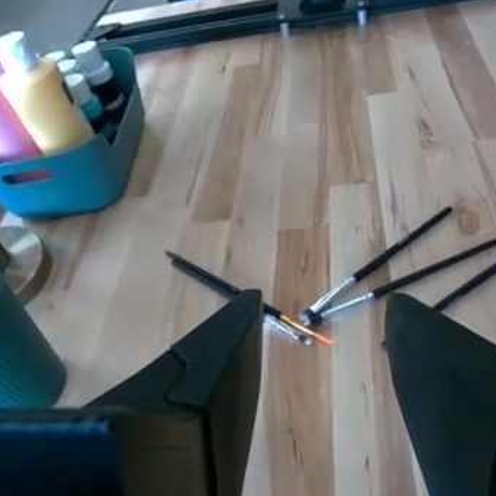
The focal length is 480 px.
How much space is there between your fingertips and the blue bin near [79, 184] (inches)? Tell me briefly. Looks like 15 inches.
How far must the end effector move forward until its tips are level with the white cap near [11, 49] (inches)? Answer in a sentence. That'd be 12 inches.
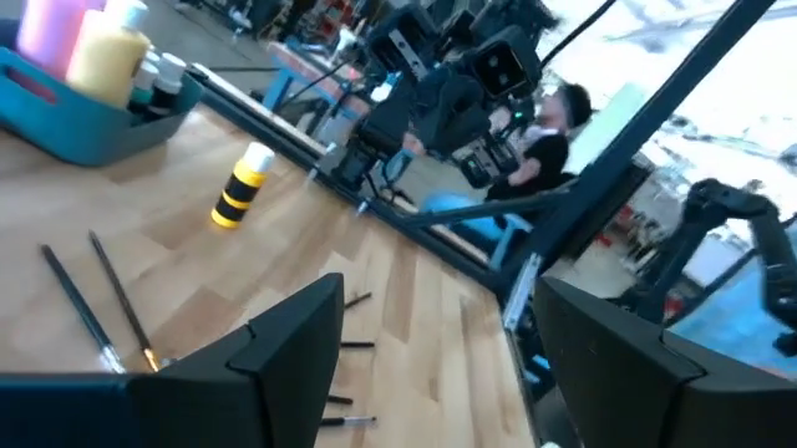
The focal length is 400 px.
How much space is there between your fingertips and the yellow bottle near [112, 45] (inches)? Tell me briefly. Looks like 16 inches.
